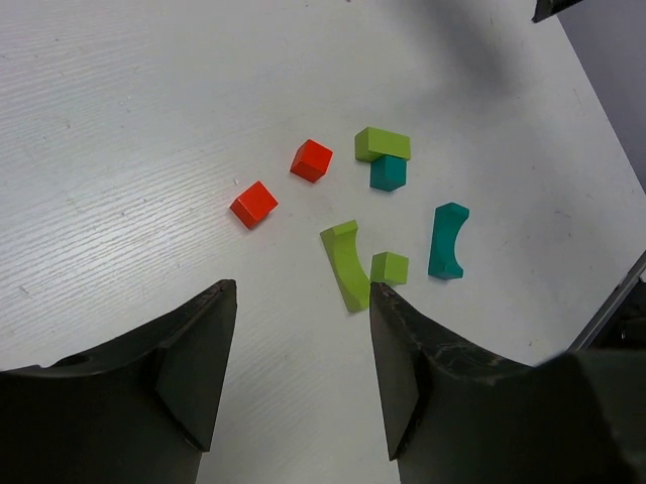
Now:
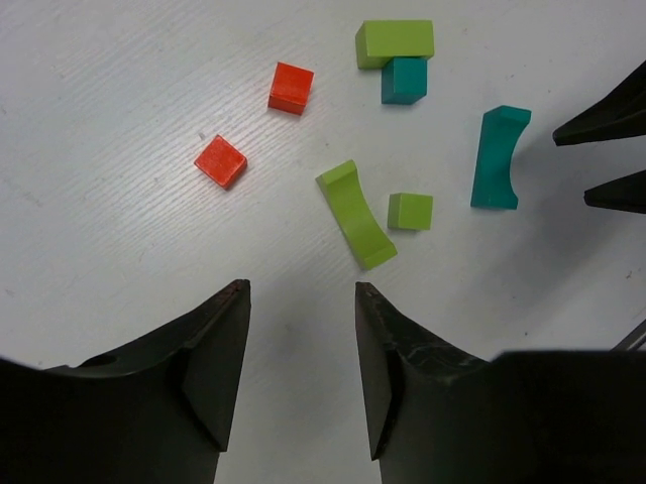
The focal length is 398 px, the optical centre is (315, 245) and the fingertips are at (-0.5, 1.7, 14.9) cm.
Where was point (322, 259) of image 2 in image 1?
[318, 300]
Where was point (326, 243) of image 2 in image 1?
[323, 287]
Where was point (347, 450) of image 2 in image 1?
out of view
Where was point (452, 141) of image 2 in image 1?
[416, 224]
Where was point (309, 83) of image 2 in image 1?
[329, 158]
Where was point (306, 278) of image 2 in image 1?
[304, 316]
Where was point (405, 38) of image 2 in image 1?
[393, 144]
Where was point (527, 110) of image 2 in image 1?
[466, 208]
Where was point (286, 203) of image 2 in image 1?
[295, 248]
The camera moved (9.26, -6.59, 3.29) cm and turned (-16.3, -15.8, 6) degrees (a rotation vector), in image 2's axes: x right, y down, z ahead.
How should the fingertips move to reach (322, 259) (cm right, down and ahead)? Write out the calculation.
Same point in image 1: (318, 300)
Lens distortion: small
With the camera's turn undone = (318, 300) rotated by (16.3, 15.8, -6) degrees = (432, 179)
Parallax in x = 432 - 322 = 110 px
Pixels from centre = 432 - 315 = 117 px
Depth = (focal length · move right - pixels from centre · move ahead) / parallax = (398 · 9.26 - 117 · 3.29) / 110 = (3685.48 - 384.93) / 110 = 3300.55 / 110 = 30.0 cm
Right of the camera = (x - centre x) · depth / focal length = (322 - 315) · 30.0 / 398 = 0.5 cm
Down from the camera = (y - centre y) · depth / focal length = (259 - 245) · 30.0 / 398 = 1.1 cm
From the fingertips = (right, down, depth) - fingertips = (0.5, 1.1, 30.0) - (-0.5, 1.7, 14.9) = (1.0, -0.6, 15.1) cm
Would closing now pinch that exact spot? no
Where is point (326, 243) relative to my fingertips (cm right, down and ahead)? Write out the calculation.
Same point in image 1: (323, 287)
Lens distortion: small
With the camera's turn undone = (323, 287) rotated by (16.3, 15.8, -6) degrees = (436, 164)
Parallax in x = 436 - 326 = 110 px
Pixels from centre = 436 - 315 = 121 px
Depth = (focal length · move right - pixels from centre · move ahead) / parallax = (398 · 9.26 - 121 · 3.29) / 110 = (3685.48 - 398.09) / 110 = 3287.39 / 110 = 29.9 cm
Right of the camera = (x - centre x) · depth / focal length = (326 - 315) · 29.9 / 398 = 0.8 cm
Down from the camera = (y - centre y) · depth / focal length = (243 - 245) · 29.9 / 398 = -0.2 cm
From the fingertips = (right, down, depth) - fingertips = (0.8, -0.2, 29.9) - (-0.5, 1.7, 14.9) = (1.3, -1.9, 15.0) cm
Would closing now pinch that exact spot? no
